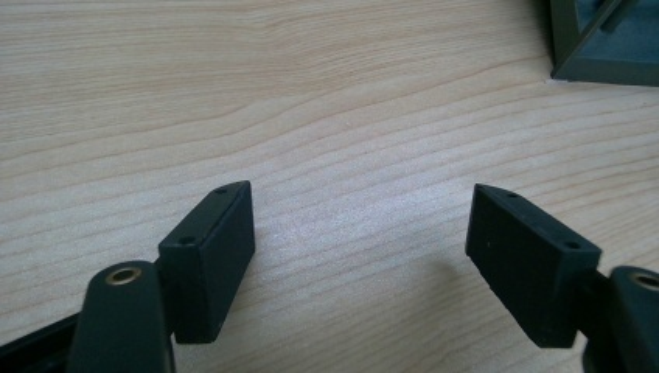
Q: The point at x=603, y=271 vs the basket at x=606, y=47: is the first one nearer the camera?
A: Yes
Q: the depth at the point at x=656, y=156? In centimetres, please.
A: 14.4 cm
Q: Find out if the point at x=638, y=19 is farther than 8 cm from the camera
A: Yes
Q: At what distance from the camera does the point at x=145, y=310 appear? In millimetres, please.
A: 53 mm
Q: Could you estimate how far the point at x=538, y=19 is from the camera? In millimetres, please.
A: 189 mm
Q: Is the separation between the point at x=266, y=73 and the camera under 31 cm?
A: Yes
